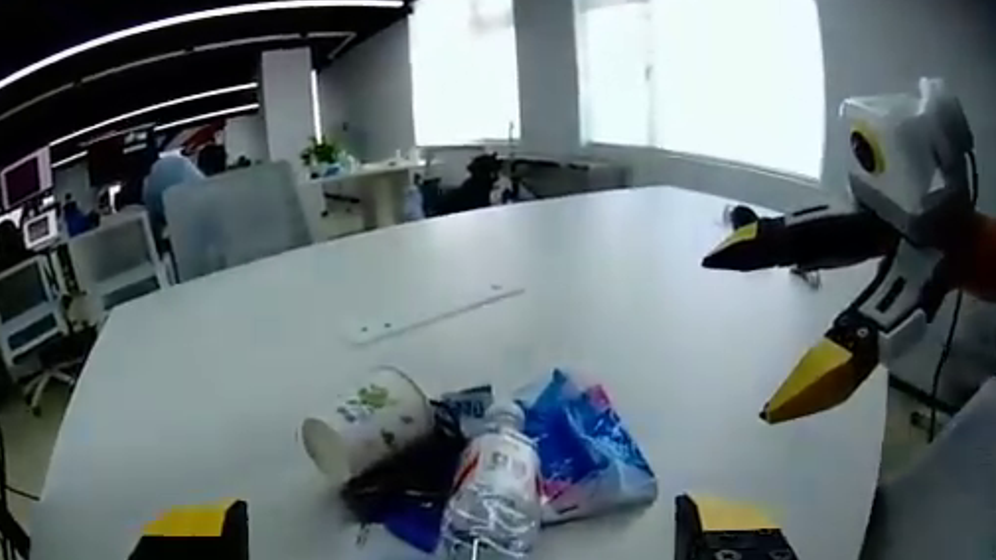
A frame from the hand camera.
> In image coordinates, must the paper cup move up or down to reach the white strip?
up
> Relative to the blue tissue pack, tell me if the paper cup is right or left in the image.
left
> Which is it for the white strip to reach the blue tissue pack: farther from the camera, or closer to it?
closer
> Looking at the paper cup, would the white strip have to come closer to the camera or go farther from it to end up there?
closer
